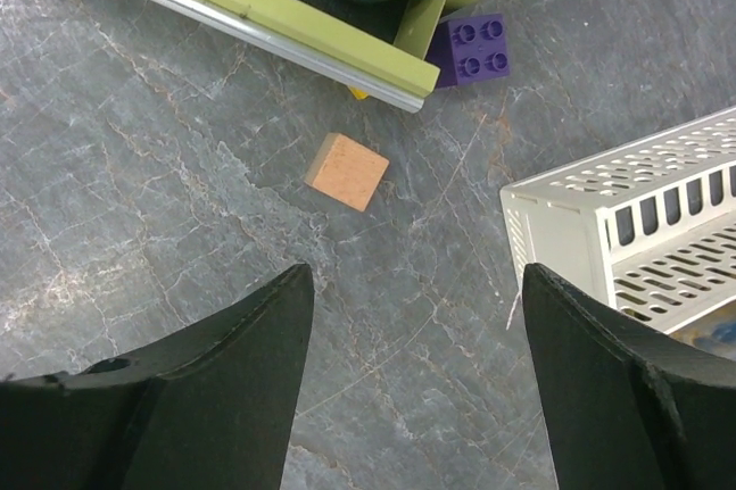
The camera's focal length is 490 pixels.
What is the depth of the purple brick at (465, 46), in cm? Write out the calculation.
Real span: about 3.1 cm
Edges: (461, 18), (472, 82)
Span in pixels = sqrt((472 - 461)^2 + (82 - 18)^2) = 65 px
Distance = focal length * real span / span in pixels = 490 * 3.1 / 65 = 23.4 cm
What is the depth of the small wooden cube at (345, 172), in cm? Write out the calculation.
Real span: about 2.9 cm
Edges: (333, 197), (360, 145)
Span in pixels = sqrt((360 - 333)^2 + (197 - 145)^2) = 59 px
Distance = focal length * real span / span in pixels = 490 * 2.9 / 59 = 24.1 cm
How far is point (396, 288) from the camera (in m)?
0.297
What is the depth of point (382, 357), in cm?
30.2
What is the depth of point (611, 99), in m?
0.334
